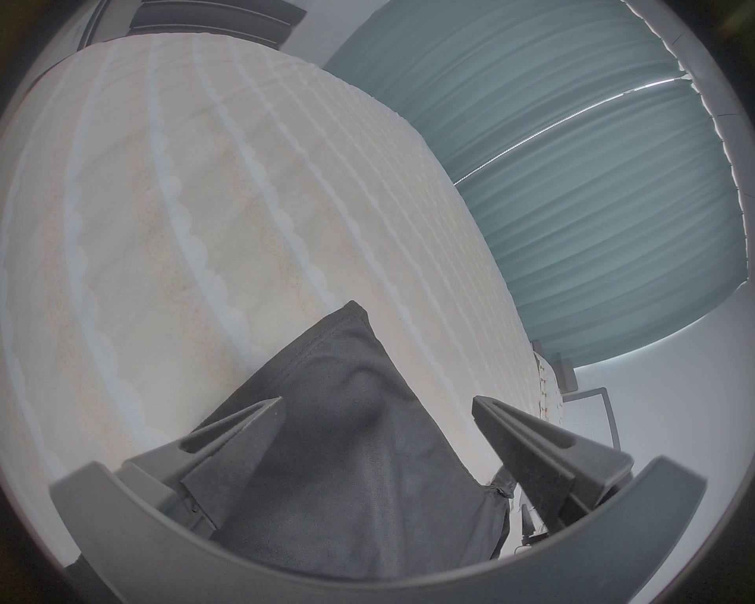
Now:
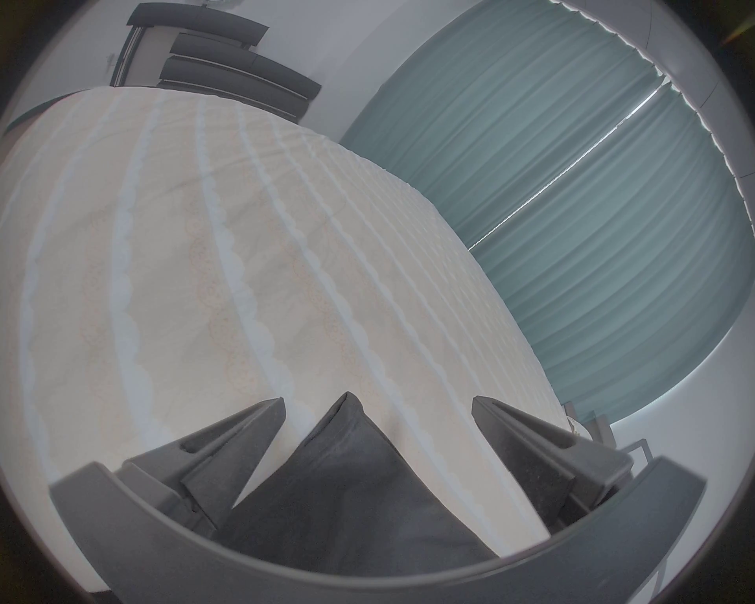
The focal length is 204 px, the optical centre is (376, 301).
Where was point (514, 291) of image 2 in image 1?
[494, 229]
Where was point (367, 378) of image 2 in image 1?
[360, 258]
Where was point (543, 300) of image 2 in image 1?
[522, 241]
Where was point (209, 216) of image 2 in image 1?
[230, 134]
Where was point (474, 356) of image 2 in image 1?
[447, 267]
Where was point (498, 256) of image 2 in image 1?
[482, 194]
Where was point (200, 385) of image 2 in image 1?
[244, 247]
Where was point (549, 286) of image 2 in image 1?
[529, 229]
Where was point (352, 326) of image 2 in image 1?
[348, 221]
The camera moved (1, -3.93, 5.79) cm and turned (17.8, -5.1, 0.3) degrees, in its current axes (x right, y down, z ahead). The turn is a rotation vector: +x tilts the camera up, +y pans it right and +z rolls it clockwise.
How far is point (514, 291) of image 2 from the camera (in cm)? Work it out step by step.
Match in image 1: (494, 229)
Lens distortion: too large to triangulate
Estimated depth ≈ 116.7 cm
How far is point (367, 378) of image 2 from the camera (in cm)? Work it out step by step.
Match in image 1: (360, 258)
Lens distortion: small
Corrected for the turn = (360, 258) rotated by (-17.8, 5.1, -0.3) degrees = (378, 322)
Disparity in y = 322 − 378 = -56 px
Pixels from centre = 322 − 301 = 21 px
Depth = (focal length × move down − pixels from centre × move ahead) / disparity = (204 × (-3.93) − 21 × 5.79) / (-56) = (-801.72 − 121.59) / (-56) = -923.31 / (-56) = 16.5 cm
